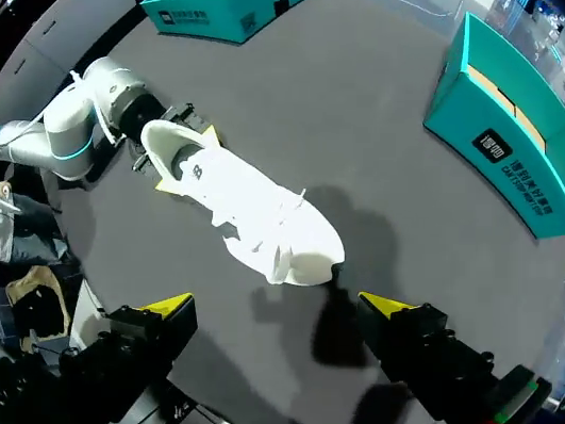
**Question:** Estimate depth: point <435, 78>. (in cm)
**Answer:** Estimated at 31.3 centimetres.

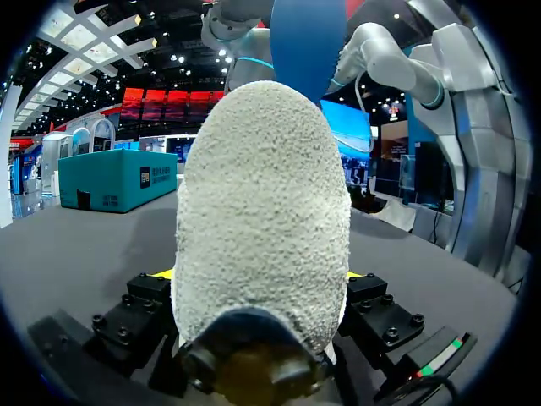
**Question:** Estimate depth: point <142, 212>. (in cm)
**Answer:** Estimated at 33.0 centimetres.

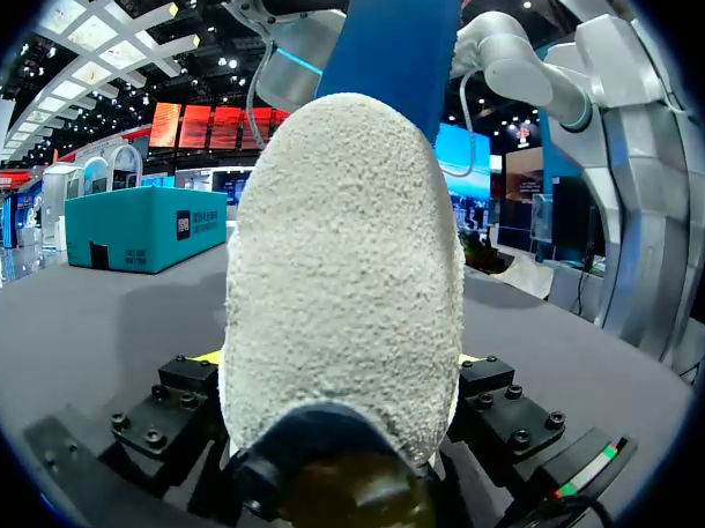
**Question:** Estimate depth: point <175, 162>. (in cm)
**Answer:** Estimated at 448.0 centimetres.

